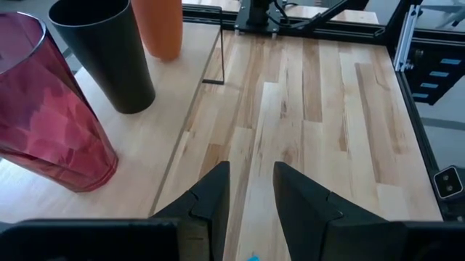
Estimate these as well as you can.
For a straight-on approach to the black cup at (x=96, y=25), shift the end effector 5.3 in to the left and 2.9 in up.
The tall pink tumbler is located 6.8 in from the end effector's fingertips.
Moving straight along its axis, the tool tip reaches the level of the black cup after 5.3 in.
